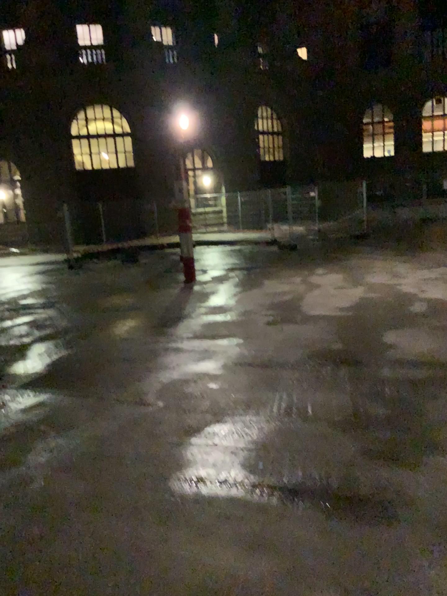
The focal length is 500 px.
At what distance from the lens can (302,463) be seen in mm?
2688

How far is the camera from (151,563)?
1.98 metres

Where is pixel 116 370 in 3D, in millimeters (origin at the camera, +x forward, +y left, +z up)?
(4566, 976, -724)

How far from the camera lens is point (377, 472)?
255 cm

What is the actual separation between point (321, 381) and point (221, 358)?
1113 mm

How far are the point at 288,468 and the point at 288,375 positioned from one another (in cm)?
153

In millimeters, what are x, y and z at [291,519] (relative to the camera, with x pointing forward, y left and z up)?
(2205, -304, -1012)

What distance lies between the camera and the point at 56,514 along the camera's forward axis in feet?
7.79

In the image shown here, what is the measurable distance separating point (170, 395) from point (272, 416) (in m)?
0.89

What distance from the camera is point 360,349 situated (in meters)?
4.66

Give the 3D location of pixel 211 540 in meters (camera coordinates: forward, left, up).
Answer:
(2.10, 0.05, -1.05)

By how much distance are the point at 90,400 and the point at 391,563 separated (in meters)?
2.56

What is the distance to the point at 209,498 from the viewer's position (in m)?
2.41

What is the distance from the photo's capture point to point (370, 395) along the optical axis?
3557mm

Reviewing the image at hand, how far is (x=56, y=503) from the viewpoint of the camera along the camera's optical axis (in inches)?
97.4

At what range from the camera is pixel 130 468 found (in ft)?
9.06

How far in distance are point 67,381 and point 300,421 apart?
216 cm

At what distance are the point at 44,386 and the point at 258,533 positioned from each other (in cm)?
272
